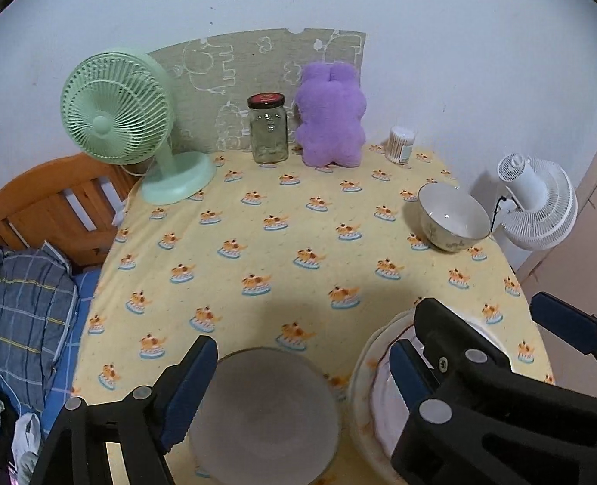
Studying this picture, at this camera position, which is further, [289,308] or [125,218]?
[125,218]

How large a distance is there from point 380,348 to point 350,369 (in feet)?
0.162

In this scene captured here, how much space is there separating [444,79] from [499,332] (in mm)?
552

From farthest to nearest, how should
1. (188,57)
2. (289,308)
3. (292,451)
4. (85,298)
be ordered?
(85,298) > (188,57) > (289,308) > (292,451)

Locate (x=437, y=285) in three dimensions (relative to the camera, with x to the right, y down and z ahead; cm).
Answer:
(19.9, 5.9, 33.9)

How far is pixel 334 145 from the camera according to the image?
0.484 metres

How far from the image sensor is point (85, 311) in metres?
0.621

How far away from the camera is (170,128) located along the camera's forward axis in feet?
1.174

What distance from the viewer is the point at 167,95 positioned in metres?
0.304

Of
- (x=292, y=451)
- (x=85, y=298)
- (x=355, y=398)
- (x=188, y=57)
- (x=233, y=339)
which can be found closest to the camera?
(x=292, y=451)

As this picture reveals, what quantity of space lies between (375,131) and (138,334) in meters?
0.632

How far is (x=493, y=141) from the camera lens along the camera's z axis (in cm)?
58.6

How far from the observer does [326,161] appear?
515 millimetres

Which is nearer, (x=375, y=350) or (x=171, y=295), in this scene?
(x=375, y=350)

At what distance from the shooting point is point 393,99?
52.3cm

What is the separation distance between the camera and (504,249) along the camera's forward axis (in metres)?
1.009

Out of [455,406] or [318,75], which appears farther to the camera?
[318,75]

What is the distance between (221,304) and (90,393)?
0.783ft

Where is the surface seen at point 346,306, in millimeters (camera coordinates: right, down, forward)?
(61, 80, 323)

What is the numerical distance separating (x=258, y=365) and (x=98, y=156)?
418mm

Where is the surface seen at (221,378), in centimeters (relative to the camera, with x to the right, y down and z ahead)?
(-6.7, 11.6, 19.9)

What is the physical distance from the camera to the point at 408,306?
1.050ft

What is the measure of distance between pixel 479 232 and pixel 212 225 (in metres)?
0.429
